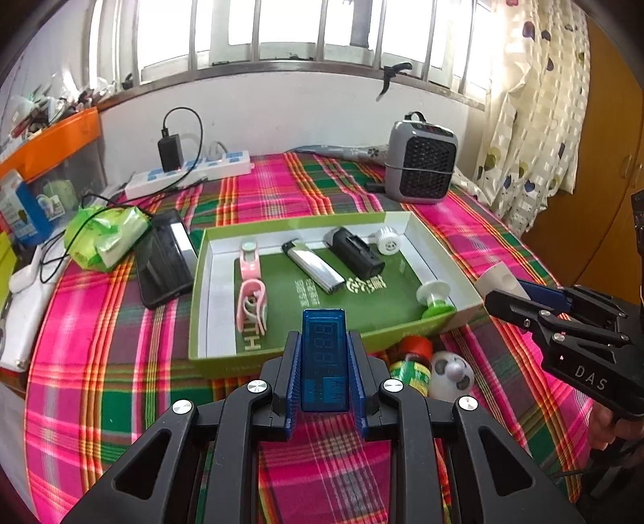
- Which one is less deep in the scene, point [299, 359] or point [176, 162]? Answer in JSON.
- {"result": "point [299, 359]"}
- Range to point [218, 442]? (in inches) Answer in JSON.
- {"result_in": 2}
- please estimate depth for point [482, 176]
(in inches) Answer in JSON.
- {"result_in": 20}
- Depth of point [423, 75] from the viewer? (in inches) Answer in JSON.
- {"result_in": 17}
